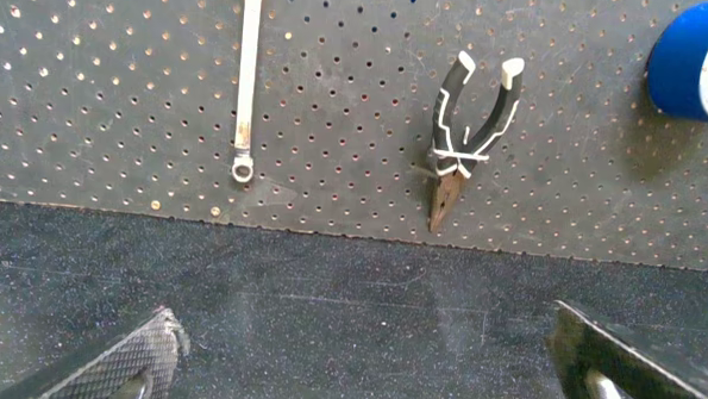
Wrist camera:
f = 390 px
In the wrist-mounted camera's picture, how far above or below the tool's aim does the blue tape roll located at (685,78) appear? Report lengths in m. 0.017 meters up.
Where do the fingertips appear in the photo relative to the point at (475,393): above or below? Above.
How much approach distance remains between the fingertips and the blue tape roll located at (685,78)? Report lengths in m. Approx. 0.243 meters.
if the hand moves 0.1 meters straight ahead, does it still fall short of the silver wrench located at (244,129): Yes.
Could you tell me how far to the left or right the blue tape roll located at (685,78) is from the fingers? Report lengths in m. 0.238 meters right.
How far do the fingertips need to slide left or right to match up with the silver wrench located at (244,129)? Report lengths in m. 0.108 meters left.
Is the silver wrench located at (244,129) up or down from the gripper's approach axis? Down.
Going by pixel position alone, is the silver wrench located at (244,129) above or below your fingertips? Above.
